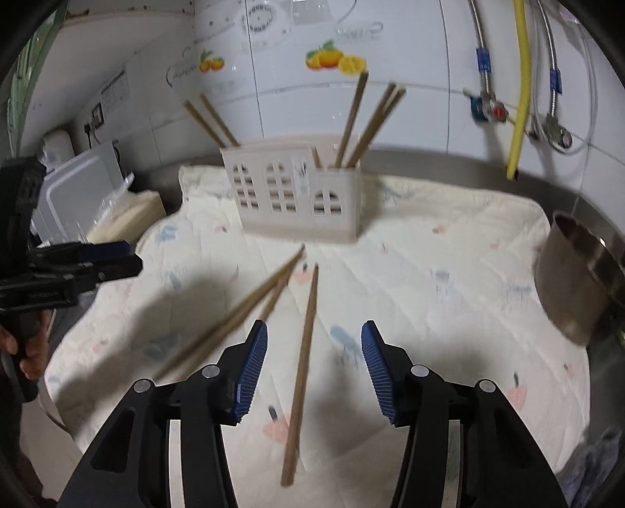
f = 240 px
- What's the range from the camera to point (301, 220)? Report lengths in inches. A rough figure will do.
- 13 in
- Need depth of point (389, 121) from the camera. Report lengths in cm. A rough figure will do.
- 32 cm
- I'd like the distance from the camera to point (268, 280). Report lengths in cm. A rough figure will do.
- 28 cm
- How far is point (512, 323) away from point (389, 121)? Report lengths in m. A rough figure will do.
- 0.34 m
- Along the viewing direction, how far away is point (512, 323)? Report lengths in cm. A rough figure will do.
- 19 cm
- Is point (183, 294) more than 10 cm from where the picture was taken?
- yep
